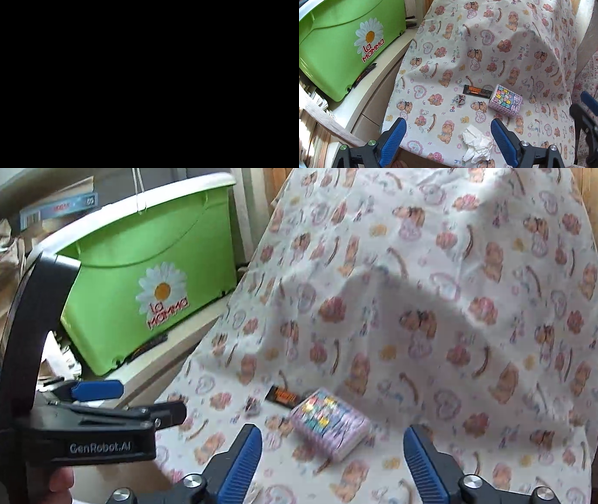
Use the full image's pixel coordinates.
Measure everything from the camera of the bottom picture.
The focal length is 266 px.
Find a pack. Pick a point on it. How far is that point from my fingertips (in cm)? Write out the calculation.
Where the fingertips would meet: pixel (335, 432), depth: about 12.9 cm
Pack: pixel (331, 429), depth: about 25.9 cm
Ahead = object depth - fingertip depth = 25.9 - 12.9 = 13.0 cm
Right of the fingertips: about -0.2 cm
Down from the fingertips: about 3.3 cm
Distance = sqrt(ahead^2 + right^2 + down^2) = sqrt(13.0^2 + (-0.2)^2 + 3.3^2) = 13.4 cm
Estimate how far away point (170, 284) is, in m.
0.421
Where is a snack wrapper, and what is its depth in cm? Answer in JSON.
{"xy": [283, 398], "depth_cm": 33.0}
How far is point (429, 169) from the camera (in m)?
0.260
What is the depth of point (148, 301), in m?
0.392
